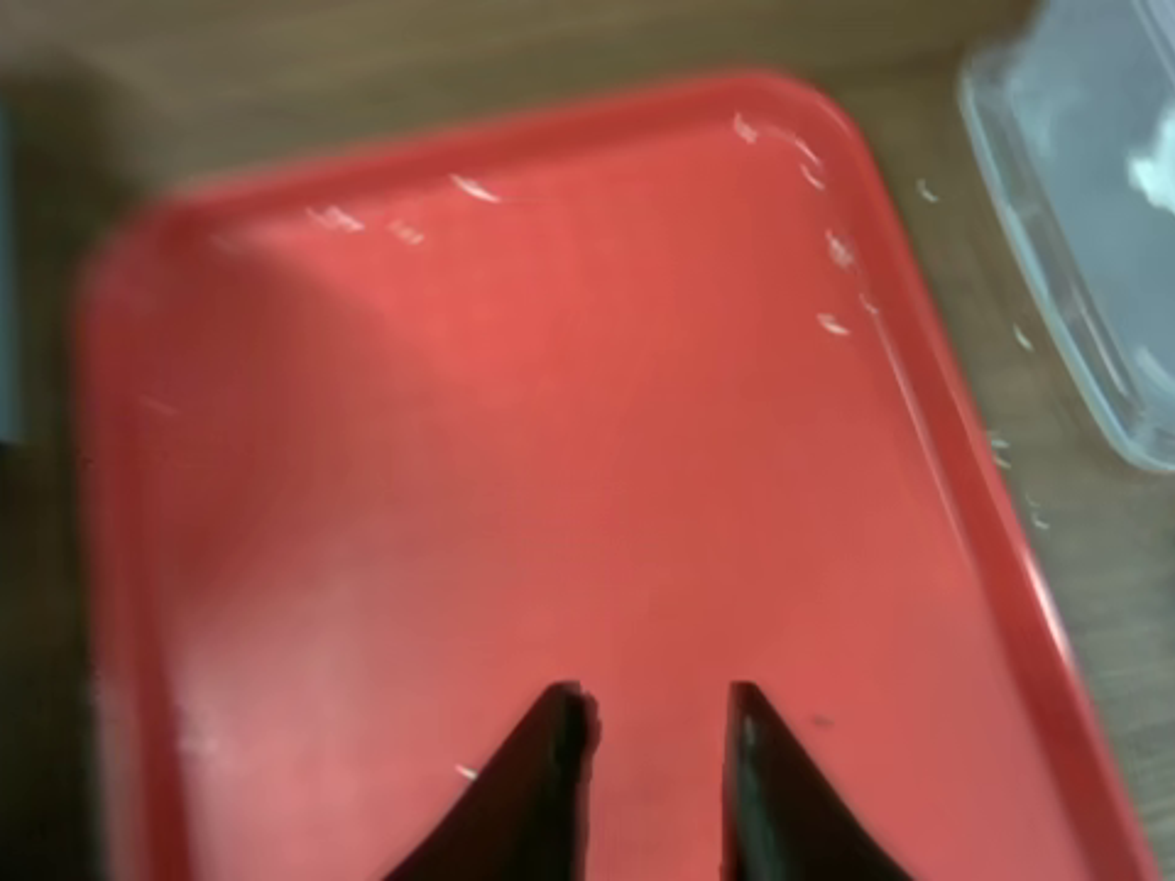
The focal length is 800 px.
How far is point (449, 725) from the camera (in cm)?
26.2
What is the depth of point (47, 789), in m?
0.254
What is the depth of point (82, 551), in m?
0.276
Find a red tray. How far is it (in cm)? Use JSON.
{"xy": [529, 427], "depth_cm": 29.0}
